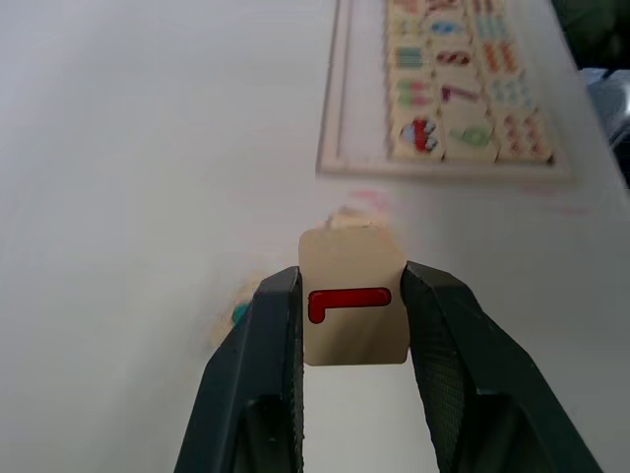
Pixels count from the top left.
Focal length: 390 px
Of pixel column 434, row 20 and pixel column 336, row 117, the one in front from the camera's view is pixel column 336, row 117.
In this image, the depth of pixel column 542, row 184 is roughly twenty centimetres.
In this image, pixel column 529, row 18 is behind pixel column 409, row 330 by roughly nineteen centimetres.
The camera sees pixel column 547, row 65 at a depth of twenty-five centimetres.
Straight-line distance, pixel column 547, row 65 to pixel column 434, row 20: eight centimetres.
